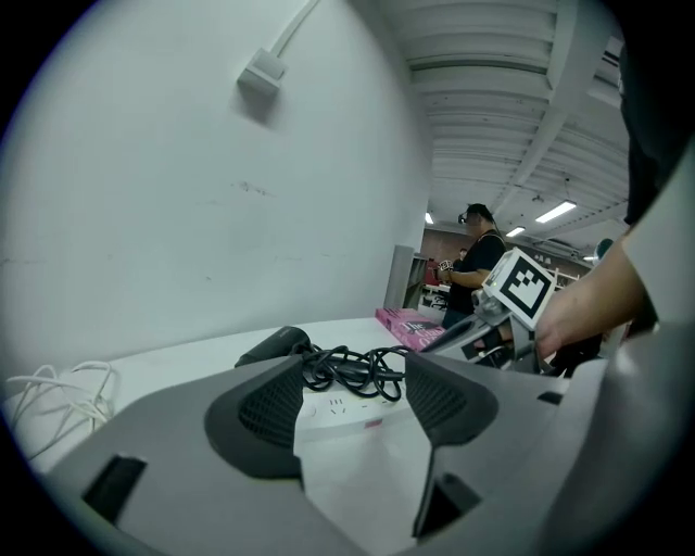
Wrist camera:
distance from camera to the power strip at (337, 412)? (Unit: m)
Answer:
Depth: 0.163 m.
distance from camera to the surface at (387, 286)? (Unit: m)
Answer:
Depth: 1.144 m.
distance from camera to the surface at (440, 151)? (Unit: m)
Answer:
Depth: 1.895 m.
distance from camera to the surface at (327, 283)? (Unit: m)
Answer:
Depth: 0.578 m.
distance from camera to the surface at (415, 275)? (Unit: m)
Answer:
Depth: 1.332 m.
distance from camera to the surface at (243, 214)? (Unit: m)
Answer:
Depth: 0.291 m.
